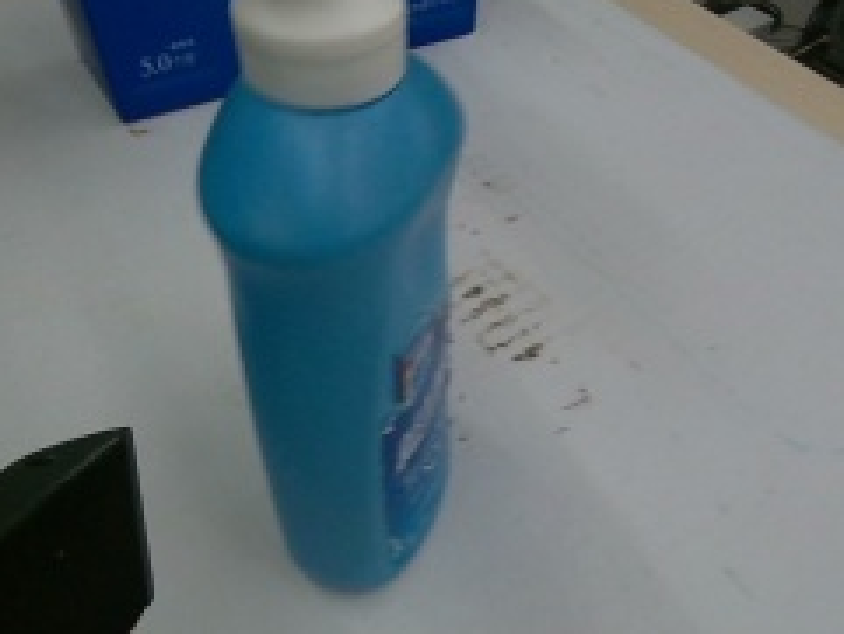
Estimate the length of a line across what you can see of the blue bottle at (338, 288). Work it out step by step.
Physical span ≈ 5.2 cm
Opposite edges: (231, 284), (445, 293)
Span in the image = √((445 - 231)² + (293 - 284)²) = 214 px
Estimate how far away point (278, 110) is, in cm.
14.8
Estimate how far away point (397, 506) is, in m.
0.234
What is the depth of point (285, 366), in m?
0.180
